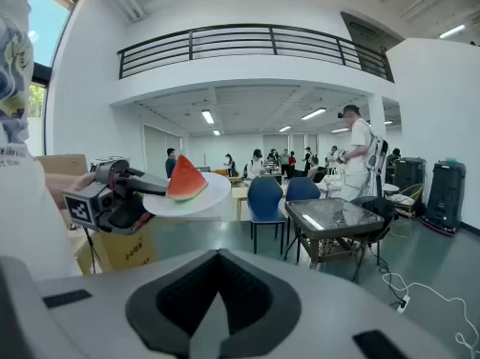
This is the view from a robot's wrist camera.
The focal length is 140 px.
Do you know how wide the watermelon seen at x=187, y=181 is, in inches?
It measures about 2.6 inches.
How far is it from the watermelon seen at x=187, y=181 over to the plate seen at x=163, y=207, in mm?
I get 56 millimeters.
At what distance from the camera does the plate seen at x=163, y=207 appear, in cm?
Estimated at 21.4 centimeters.
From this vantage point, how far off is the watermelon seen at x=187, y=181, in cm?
I'd say 23.2 centimeters.
